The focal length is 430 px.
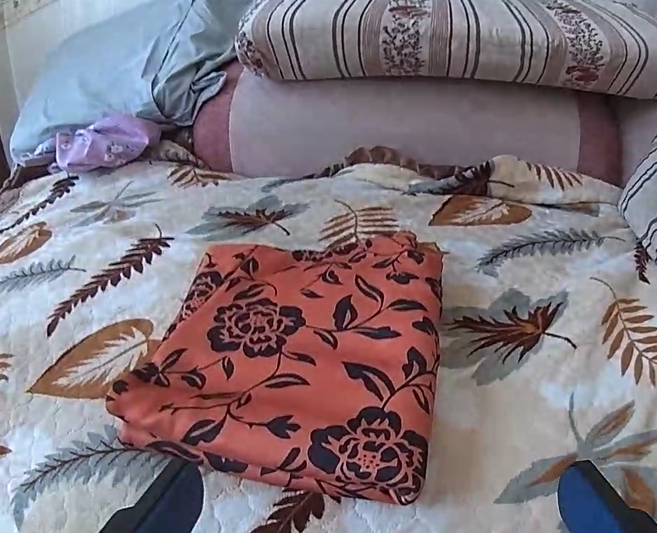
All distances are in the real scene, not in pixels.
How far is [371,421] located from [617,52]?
63.7 cm

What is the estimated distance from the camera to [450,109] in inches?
25.80

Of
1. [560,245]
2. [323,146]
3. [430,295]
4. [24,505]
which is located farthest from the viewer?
[323,146]

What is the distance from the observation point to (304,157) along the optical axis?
724 mm

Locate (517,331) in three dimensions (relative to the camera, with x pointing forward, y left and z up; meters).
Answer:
(0.362, -0.172, -0.056)

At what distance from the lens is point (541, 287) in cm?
42.0

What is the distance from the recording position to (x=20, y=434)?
0.892 ft

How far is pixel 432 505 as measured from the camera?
0.226 m

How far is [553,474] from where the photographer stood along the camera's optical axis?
0.233 metres

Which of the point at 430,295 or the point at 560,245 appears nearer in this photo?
the point at 430,295

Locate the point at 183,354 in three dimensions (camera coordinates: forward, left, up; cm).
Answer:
(32.1, 11.5, -6.6)

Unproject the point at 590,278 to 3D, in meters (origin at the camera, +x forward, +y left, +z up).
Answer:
(0.420, -0.291, -0.005)

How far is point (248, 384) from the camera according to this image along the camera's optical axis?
0.960ft

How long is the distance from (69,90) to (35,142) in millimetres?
141

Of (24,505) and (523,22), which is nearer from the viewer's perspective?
(24,505)

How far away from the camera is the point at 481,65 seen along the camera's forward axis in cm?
57.4

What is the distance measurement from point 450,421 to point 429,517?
0.079m

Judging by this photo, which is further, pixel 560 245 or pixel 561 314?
pixel 560 245

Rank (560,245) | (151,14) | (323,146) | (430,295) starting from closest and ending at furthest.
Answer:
(430,295), (560,245), (323,146), (151,14)

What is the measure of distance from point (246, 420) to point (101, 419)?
132 millimetres

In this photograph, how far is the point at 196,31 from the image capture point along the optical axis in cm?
78.5

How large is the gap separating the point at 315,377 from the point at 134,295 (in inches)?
9.97

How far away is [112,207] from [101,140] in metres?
0.161
